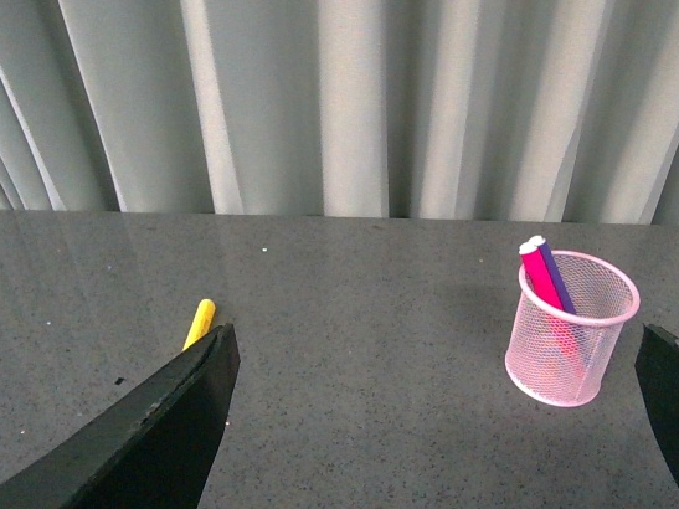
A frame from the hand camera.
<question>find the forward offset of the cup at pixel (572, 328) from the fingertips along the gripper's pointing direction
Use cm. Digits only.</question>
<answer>19.8</answer>
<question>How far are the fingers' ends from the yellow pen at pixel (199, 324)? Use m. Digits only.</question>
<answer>0.402</answer>
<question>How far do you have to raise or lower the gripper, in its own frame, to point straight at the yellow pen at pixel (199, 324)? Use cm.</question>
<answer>down 22.6</answer>
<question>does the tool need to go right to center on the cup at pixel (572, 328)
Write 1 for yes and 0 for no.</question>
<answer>1</answer>
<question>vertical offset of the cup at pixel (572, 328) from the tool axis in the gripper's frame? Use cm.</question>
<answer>down 16.2</answer>
